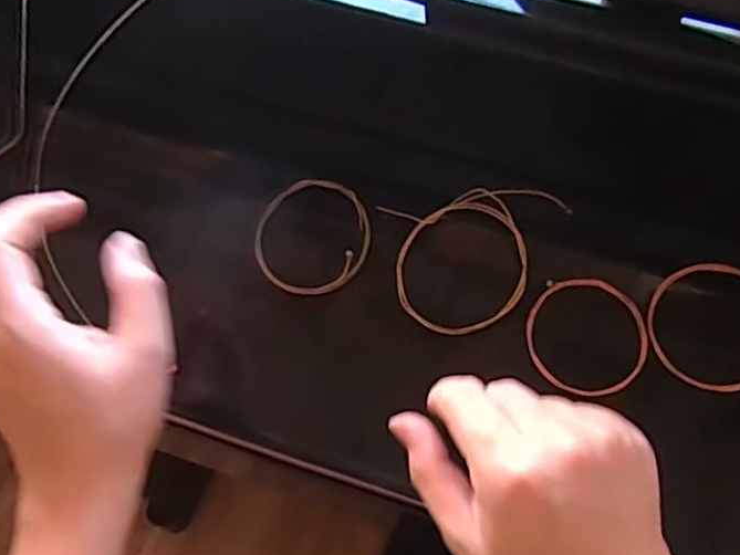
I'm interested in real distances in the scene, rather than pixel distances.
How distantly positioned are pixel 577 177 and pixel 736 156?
113mm

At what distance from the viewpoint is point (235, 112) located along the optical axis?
53.8 cm

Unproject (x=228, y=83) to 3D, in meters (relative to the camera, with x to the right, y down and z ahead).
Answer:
(-0.102, -0.142, 0.529)

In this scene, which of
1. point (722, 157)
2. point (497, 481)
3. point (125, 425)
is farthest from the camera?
point (722, 157)

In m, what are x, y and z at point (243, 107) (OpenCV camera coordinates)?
(-0.092, -0.126, 0.537)

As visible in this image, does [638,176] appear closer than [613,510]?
No

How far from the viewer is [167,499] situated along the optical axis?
1050 millimetres

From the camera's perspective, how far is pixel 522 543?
254 mm

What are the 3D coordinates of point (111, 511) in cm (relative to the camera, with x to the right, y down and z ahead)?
(-11.0, 10.0, 31.4)

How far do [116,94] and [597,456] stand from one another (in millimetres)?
410

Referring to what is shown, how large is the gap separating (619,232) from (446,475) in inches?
11.17

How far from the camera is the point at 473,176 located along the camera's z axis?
0.532 meters

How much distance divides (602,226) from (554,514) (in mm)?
305

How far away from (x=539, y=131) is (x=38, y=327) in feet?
1.153

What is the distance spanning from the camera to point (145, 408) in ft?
1.056

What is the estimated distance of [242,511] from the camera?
105.8cm

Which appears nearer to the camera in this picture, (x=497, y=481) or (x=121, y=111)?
(x=497, y=481)

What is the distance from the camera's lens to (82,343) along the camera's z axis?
31.4 cm

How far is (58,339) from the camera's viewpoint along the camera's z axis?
30.6cm

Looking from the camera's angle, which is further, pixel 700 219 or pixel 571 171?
pixel 571 171

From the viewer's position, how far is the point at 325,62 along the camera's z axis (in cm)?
52.7

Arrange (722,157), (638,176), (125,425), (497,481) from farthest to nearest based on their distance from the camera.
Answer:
(638,176), (722,157), (125,425), (497,481)

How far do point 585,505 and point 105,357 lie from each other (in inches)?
8.17
